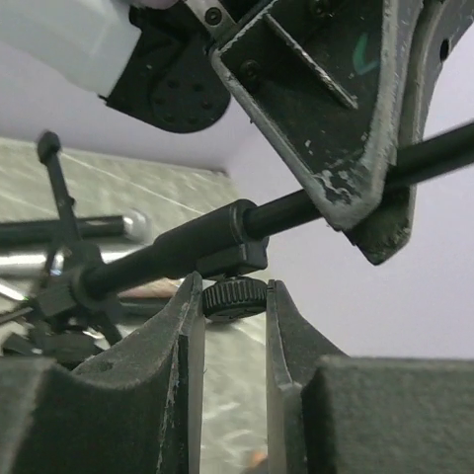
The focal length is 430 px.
how far from the small ribbed knob @ 235,299 are the gripper tips right now
Tell me briefly.
Answer:
It measures 2.8 cm.
